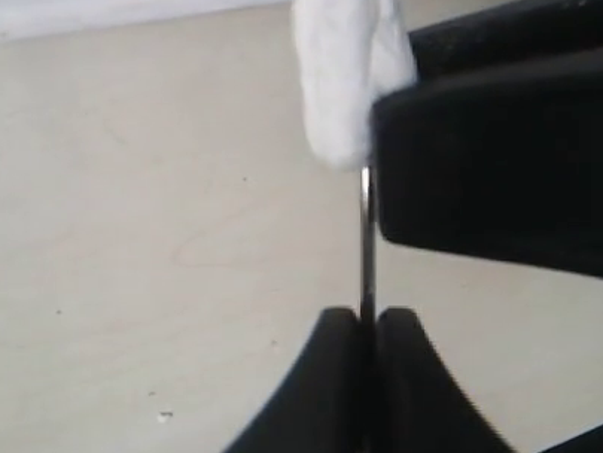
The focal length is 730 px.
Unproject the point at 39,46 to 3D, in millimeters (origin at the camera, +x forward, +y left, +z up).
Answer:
(181, 63, 44)

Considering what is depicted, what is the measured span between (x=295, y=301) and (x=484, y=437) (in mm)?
162

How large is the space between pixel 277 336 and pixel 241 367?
0.015 metres

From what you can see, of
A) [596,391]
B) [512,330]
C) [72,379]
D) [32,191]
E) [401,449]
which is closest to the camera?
[401,449]

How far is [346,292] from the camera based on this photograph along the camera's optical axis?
0.809ft

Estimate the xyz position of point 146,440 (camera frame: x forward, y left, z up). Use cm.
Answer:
(24.0, 4.7, -6.6)

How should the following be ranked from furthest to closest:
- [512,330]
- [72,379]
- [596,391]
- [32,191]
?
1. [596,391]
2. [512,330]
3. [72,379]
4. [32,191]

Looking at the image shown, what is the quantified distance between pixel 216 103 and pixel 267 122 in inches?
0.64

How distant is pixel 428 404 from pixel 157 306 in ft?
0.482

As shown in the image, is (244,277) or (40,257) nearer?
(40,257)

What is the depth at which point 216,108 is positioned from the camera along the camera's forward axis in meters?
0.204

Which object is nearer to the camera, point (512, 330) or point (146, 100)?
point (146, 100)

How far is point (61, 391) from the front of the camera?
222 mm

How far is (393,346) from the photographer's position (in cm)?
10.1

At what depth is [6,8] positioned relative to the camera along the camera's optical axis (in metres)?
0.172

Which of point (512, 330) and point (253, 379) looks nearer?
point (253, 379)

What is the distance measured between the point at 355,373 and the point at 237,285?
13.7cm

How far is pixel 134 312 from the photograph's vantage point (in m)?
0.220

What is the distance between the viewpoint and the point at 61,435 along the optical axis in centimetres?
22.8

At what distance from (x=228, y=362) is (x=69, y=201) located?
7.4cm

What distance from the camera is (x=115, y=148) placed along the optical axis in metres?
0.198

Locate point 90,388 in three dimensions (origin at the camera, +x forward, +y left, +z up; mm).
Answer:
(225, 61, -46)

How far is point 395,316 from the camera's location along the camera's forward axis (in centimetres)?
11.2
